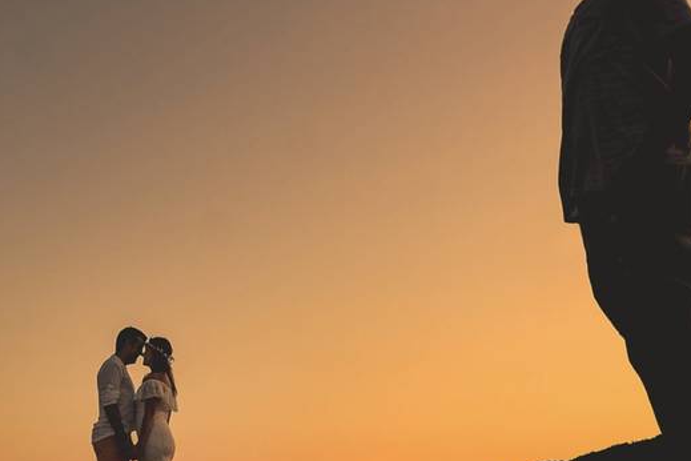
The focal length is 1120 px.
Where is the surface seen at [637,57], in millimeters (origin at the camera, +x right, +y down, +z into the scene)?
(1264, -747, 4798)

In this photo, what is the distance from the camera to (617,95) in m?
4.79

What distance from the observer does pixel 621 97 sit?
15.7 feet

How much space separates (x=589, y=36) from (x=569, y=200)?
0.74 meters

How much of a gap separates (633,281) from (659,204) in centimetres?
34

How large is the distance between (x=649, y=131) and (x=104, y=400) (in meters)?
8.79

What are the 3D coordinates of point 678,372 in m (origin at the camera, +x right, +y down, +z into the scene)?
(1.36, 0.58, 4.60)

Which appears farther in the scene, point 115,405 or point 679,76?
point 115,405

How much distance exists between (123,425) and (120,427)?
0.06 m

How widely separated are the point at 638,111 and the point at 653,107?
0.06m

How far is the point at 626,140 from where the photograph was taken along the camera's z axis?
4.71m

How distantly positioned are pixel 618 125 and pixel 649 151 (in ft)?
0.69

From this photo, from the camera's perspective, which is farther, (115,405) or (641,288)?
(115,405)

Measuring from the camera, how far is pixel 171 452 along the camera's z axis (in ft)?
41.5

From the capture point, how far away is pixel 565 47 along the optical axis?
518 cm

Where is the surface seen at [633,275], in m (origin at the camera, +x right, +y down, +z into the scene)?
(1.21, 0.19, 4.71)

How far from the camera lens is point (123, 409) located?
12329 mm

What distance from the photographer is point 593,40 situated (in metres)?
4.92

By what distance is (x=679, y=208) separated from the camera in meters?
4.68

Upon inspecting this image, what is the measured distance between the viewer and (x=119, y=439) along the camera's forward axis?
12247mm

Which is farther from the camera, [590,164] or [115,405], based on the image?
[115,405]
